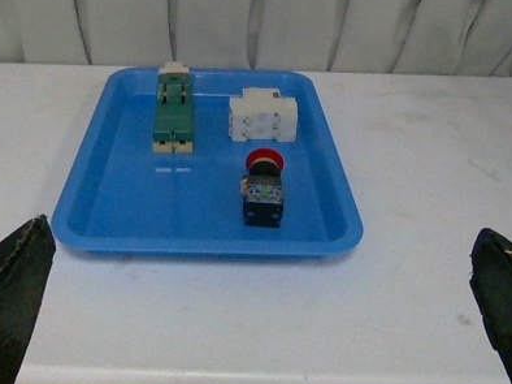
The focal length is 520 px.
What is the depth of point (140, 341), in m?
0.375
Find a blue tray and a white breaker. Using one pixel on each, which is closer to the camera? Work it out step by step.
Blue tray: at (134, 198), depth: about 51.1 cm
White breaker: at (261, 113), depth: about 58.2 cm
Comparison: 51.1 < 58.2
Closer to the camera: blue tray
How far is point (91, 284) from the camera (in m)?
0.418
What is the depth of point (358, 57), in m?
0.738
